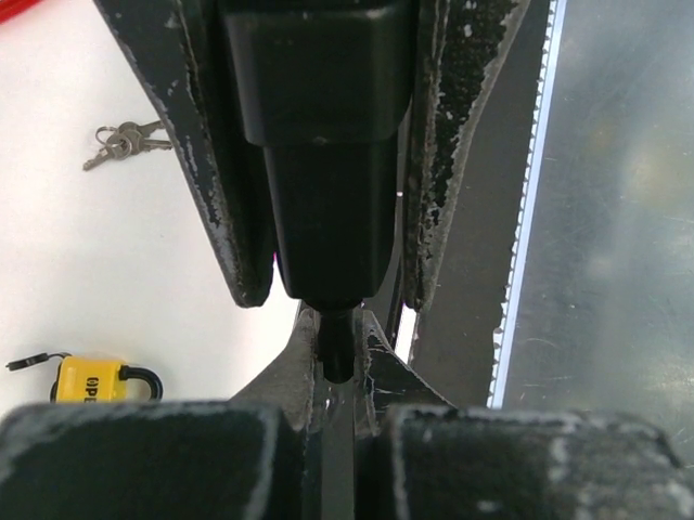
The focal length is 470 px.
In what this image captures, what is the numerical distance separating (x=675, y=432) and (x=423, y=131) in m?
0.358

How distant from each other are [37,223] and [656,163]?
0.456 m

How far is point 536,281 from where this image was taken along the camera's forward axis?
33.1 centimetres

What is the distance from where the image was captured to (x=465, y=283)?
33.1cm

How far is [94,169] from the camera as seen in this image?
34.2 centimetres

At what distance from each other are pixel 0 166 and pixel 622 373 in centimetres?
47.4

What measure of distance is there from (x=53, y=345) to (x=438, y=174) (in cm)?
34.8

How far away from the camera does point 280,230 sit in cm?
7.2

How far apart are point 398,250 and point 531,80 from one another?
16.5cm

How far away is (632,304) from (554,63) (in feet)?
0.614

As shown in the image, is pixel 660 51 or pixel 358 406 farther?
pixel 660 51

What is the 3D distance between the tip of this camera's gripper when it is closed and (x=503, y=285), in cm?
21.3

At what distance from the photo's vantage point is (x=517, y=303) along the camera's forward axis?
1.079 feet

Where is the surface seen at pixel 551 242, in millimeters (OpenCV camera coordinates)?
(147, -13, 334)

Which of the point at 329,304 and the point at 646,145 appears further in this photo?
the point at 646,145

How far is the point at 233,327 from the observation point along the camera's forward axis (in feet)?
1.083

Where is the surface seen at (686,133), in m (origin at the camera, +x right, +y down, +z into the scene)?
(0.253, -0.094, 0.343)

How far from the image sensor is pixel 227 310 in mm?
331

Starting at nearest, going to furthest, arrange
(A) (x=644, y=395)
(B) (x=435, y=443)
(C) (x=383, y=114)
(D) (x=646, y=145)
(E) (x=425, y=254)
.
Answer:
1. (B) (x=435, y=443)
2. (C) (x=383, y=114)
3. (E) (x=425, y=254)
4. (A) (x=644, y=395)
5. (D) (x=646, y=145)

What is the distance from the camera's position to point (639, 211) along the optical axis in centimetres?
33.6

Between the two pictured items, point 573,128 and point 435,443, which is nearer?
point 435,443

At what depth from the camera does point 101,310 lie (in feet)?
1.087

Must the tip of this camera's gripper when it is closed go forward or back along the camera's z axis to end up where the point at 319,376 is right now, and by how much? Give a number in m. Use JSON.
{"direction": "back", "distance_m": 0.058}

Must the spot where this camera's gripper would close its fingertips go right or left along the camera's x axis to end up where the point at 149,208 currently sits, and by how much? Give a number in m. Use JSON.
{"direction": "left", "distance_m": 0.142}

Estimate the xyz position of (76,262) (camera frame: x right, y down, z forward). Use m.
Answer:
(-0.195, 0.002, 0.335)

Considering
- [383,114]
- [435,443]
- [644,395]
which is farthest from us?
[644,395]

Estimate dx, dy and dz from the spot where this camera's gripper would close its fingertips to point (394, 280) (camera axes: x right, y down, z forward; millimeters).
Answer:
(36, -4, 183)
